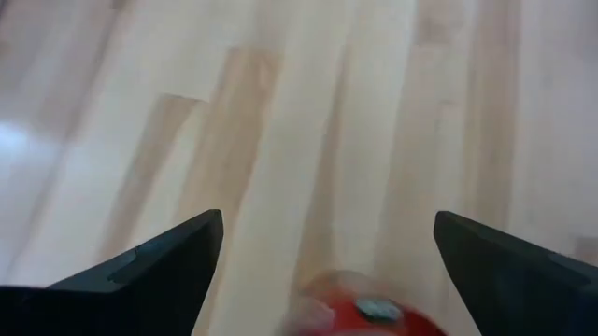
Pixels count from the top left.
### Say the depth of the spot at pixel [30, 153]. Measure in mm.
219 millimetres

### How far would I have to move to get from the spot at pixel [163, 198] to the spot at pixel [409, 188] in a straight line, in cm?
16.6 centimetres

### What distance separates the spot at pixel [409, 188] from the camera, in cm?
19.9 centimetres

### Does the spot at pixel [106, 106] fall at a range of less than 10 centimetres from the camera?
Nope

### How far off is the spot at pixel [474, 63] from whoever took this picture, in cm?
21.7 centimetres

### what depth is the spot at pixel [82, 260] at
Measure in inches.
7.8 inches

